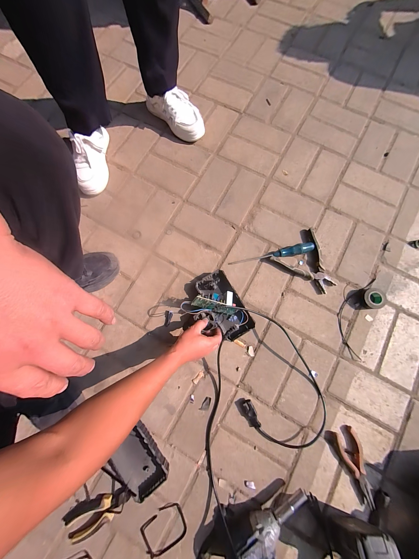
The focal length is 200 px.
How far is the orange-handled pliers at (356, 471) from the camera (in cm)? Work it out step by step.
Edges: (334, 431), (373, 510)
Physical size across the view ≈ 20.6 cm
Size in pixels = sqrt((373 - 334)^2 + (510 - 431)^2) = 88 px
Distance = focal length * physical size / size in pixels = 200 * 20.6 / 88 = 46.8 cm
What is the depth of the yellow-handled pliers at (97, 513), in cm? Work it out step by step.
Edges: (67, 538), (129, 490)
Physical size across the view ≈ 17.5 cm
Size in pixels = sqrt((129 - 67)^2 + (538 - 490)^2) = 78 px
Distance = focal length * physical size / size in pixels = 200 * 17.5 / 78 = 44.9 cm
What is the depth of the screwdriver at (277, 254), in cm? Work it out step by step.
Edges: (228, 264), (315, 246)
Physical size across the view ≈ 25.7 cm
Size in pixels = sqrt((315 - 228)^2 + (264 - 246)^2) = 89 px
Distance = focal length * physical size / size in pixels = 200 * 25.7 / 89 = 57.8 cm
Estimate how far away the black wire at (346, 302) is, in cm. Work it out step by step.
Edges: (372, 278), (356, 359)
Physical size across the view ≈ 22.9 cm
Size in pixels = sqrt((372 - 356)^2 + (359 - 278)^2) = 83 px
Distance = focal length * physical size / size in pixels = 200 * 22.9 / 83 = 55.2 cm
